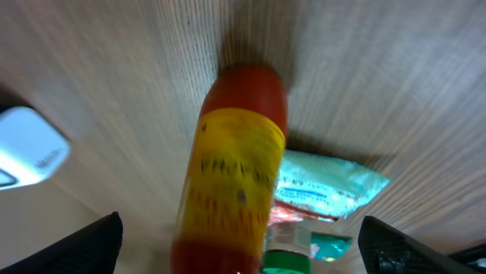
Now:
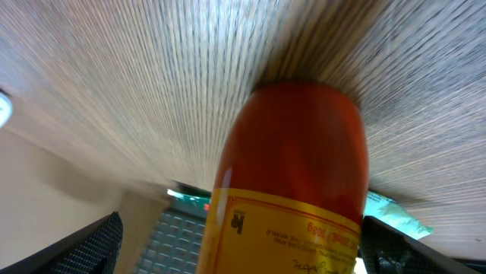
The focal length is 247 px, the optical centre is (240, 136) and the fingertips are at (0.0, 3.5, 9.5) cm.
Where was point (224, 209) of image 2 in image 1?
[198, 127]
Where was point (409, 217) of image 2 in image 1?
[371, 172]
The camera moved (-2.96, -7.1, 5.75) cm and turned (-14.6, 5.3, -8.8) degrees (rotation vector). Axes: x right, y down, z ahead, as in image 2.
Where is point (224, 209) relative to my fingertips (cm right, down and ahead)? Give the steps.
In image 1: (198, 127)
Lens distortion: small
With the camera's turn undone = (198, 127) rotated by (14.6, -5.3, 8.8) degrees = (179, 53)
Parallax in y = 53 − 209 = -156 px
Pixels from centre = 53 − 136 = -83 px
Depth = (focal length × move down − pixels from centre × move ahead) / parallax = (247 × (-7.1) − (-83) × 5.75) / (-156) = (-1753.7 − (-477.25)) / (-156) = -1276.45 / (-156) = 8.2 cm
Right of the camera = (x − centre x) × depth / focal length = (224 − 240) × 8.2 / 247 = -0.5 cm
Down from the camera = (y − centre y) × depth / focal length = (209 − 136) × 8.2 / 247 = 2.4 cm
Offset = (right, down, depth) − fingertips = (-0.5, 2.4, 8.2) − (0.0, 3.5, 9.5) = (-0.5, -1.1, -1.3) cm
Would closing now pinch that exact spot? maybe
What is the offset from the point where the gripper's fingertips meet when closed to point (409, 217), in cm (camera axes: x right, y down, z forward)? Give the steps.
In image 1: (371, 172)
Lens distortion: small
With the camera's turn undone = (371, 172) rotated by (14.6, -5.3, 8.8) degrees = (340, 126)
Parallax in y = 126 − 217 = -91 px
Pixels from centre = 126 − 136 = -10 px
Depth = (focal length × move down − pixels from centre × move ahead) / parallax = (247 × (-7.1) − (-10) × 5.75) / (-91) = (-1753.7 − (-57.5)) / (-91) = -1696.2 / (-91) = 18.6 cm
Right of the camera ≈ 12.9 cm
Down from the camera ≈ 6.2 cm
Offset = (right, down, depth) − fingertips = (12.9, 6.2, 18.6) − (0.0, 3.5, 9.5) = (12.9, 2.7, 9.1) cm
Would closing now pinch that exact spot? no
